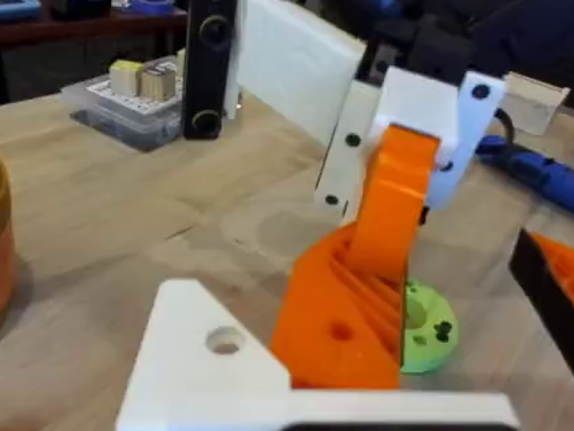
> Does the camera see pixel (141, 24) at a greater distance than pixel (30, 19)? (Y/N)
Y
> Does the camera see pixel (2, 176) at a greater distance than pixel (447, 93)? (Y/N)
Y
> Does the camera see pixel (273, 280) at a greater distance than pixel (428, 380)? (Y/N)
Y
> Has pixel (78, 269) got more than 300 millimetres of space between it and the camera? (Y/N)
Y
